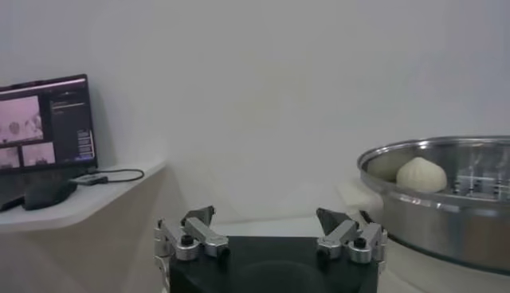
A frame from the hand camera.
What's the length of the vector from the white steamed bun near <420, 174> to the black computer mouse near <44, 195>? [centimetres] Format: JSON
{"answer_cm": 64.7}
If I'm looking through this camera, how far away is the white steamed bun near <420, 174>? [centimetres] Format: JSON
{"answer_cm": 43.0}
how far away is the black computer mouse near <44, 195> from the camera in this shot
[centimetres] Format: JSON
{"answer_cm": 45.6}
